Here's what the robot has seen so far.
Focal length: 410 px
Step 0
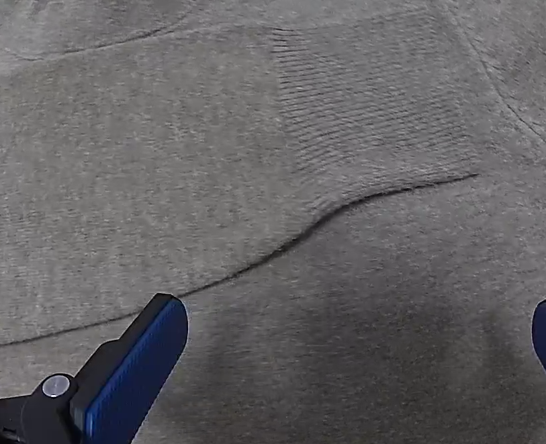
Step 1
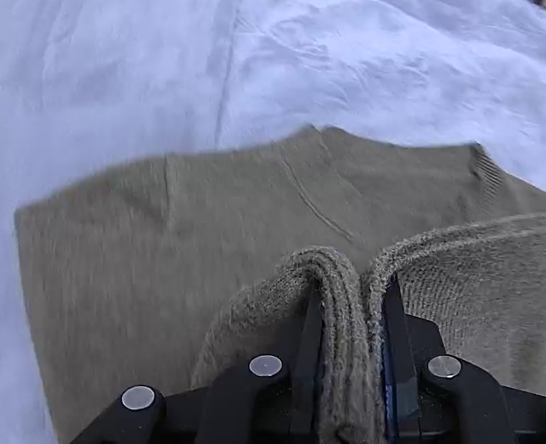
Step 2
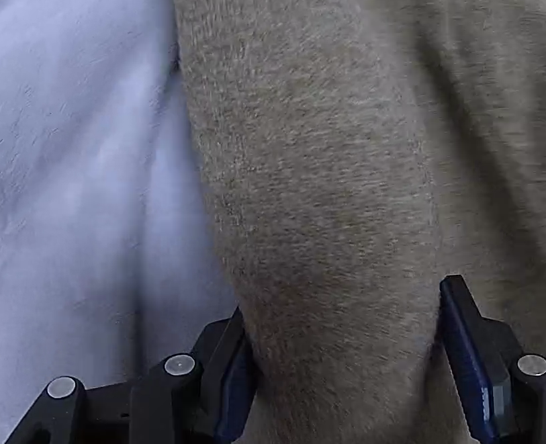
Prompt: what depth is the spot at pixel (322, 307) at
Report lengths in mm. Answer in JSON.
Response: {"answer_mm": 88}

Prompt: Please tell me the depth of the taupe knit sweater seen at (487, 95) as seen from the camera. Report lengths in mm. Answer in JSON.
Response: {"answer_mm": 121}

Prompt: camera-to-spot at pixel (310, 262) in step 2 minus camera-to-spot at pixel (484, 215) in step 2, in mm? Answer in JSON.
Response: {"answer_mm": -44}

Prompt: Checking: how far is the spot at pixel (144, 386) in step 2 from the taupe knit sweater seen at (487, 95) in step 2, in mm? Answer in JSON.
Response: {"answer_mm": 131}

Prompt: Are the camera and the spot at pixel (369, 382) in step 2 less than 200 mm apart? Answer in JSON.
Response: {"answer": true}

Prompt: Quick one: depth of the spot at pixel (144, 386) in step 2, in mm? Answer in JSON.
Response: {"answer_mm": 70}

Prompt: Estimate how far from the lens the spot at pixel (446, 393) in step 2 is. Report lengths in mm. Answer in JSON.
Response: {"answer_mm": 98}

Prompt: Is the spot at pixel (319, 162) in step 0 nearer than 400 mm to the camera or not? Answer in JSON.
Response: {"answer": true}

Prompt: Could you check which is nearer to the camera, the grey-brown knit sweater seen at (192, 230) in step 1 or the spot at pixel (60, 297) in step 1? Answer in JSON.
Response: {"answer": "spot at pixel (60, 297) in step 1"}

